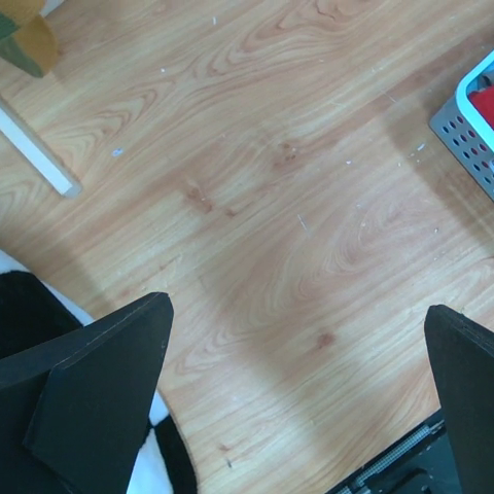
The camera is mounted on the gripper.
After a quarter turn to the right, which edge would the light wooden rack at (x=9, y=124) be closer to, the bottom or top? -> Top.
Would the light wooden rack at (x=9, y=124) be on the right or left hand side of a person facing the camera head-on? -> Right.
